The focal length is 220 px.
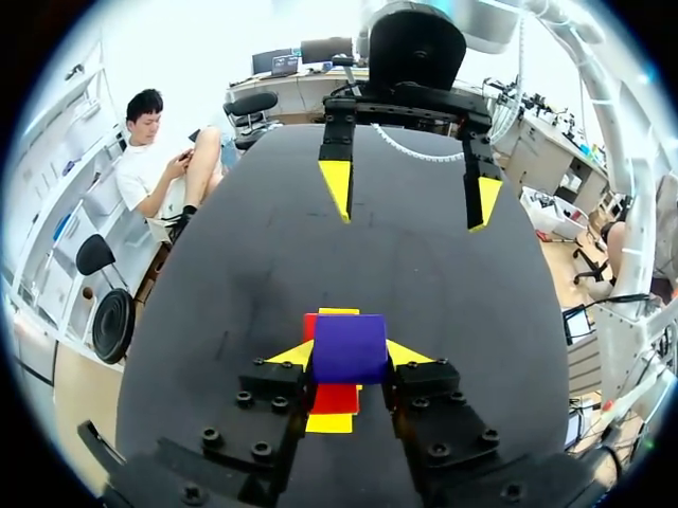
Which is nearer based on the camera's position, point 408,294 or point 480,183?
point 480,183

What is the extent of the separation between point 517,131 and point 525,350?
7.186 ft

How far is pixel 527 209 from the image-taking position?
1.309 m

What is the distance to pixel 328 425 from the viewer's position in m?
0.115

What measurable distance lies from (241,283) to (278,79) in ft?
8.002

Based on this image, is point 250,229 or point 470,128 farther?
point 250,229

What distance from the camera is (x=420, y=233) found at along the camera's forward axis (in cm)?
32.9

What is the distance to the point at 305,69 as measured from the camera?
1.808 metres

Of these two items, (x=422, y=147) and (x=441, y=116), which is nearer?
(x=441, y=116)

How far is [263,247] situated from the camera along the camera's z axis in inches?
12.41

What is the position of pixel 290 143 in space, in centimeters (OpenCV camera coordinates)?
(-15.3, -30.3, 51.5)

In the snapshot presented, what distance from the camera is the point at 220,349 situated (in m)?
0.224

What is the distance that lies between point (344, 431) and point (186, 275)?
0.317 metres

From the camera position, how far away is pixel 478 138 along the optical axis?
0.134 m

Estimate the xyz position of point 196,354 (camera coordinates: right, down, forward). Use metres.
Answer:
(-0.195, 0.122, 0.217)

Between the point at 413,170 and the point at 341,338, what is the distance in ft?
1.399

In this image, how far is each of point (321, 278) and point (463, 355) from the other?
0.663ft

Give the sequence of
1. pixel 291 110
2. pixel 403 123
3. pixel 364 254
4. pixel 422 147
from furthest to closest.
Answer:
pixel 291 110 > pixel 422 147 > pixel 364 254 > pixel 403 123

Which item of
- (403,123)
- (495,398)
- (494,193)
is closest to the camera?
(494,193)

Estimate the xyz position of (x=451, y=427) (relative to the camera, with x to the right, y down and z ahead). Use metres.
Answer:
(0.030, 0.049, 0.046)

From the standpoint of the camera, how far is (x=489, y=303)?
10.16 inches

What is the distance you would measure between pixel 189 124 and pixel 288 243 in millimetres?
2145

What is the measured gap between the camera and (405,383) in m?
0.066
